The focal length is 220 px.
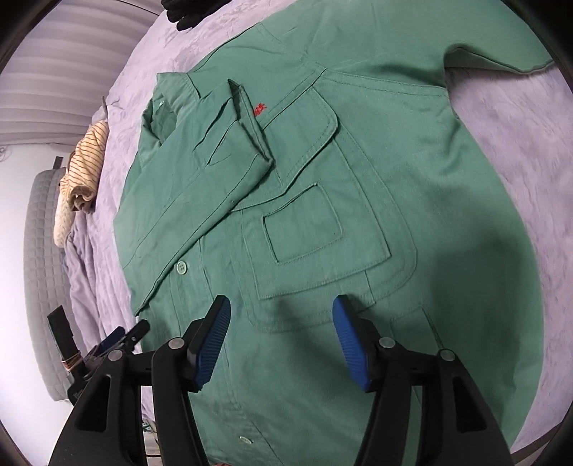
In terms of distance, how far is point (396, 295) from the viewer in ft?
0.359

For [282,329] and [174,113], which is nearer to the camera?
[282,329]

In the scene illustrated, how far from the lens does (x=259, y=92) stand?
16.9 centimetres

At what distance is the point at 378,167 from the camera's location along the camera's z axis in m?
0.119

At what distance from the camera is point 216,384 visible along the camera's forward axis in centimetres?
18.0

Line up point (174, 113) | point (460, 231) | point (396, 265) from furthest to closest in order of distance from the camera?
point (174, 113)
point (396, 265)
point (460, 231)

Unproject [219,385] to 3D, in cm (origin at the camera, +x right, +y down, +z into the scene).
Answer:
(-6.0, 13.7, 17.8)

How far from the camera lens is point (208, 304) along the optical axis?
199 millimetres

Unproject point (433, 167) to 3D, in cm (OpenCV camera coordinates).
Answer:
(8.3, -4.2, 9.4)

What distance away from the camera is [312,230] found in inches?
5.70

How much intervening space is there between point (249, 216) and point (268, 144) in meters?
0.061

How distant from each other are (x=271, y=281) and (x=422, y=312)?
0.104 m

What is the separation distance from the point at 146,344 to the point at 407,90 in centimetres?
45.6

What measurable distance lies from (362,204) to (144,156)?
34.6 cm

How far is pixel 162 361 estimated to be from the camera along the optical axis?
6.4 cm

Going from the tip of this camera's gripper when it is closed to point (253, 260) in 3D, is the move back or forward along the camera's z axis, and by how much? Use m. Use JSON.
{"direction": "forward", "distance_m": 0.043}

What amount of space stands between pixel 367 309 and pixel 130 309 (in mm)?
452

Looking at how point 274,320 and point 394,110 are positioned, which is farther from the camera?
point 274,320

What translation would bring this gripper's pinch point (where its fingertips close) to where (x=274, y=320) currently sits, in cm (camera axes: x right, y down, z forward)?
(-0.6, 1.8, 2.5)

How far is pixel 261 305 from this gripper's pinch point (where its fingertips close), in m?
0.038

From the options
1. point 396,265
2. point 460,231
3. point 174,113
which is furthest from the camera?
point 174,113

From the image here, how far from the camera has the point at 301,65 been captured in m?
0.141

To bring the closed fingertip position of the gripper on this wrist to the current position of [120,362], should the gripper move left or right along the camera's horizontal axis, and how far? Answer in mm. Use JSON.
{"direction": "left", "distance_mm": 62}

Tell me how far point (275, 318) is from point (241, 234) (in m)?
0.073

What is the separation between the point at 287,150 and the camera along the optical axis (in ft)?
0.513

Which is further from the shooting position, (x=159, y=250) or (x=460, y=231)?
(x=159, y=250)

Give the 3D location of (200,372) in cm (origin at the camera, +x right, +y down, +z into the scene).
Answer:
(-3.0, 4.7, 6.8)
